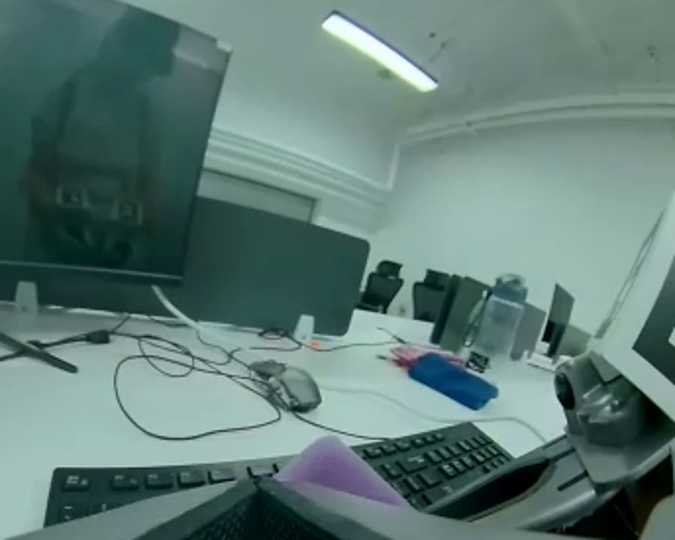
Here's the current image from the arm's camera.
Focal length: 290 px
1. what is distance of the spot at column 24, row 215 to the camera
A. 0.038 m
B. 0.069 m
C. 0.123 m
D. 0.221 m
D.
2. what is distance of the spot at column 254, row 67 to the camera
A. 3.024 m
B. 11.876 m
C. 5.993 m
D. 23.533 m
A.
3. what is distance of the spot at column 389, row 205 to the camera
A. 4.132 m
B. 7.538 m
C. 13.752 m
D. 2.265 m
A.
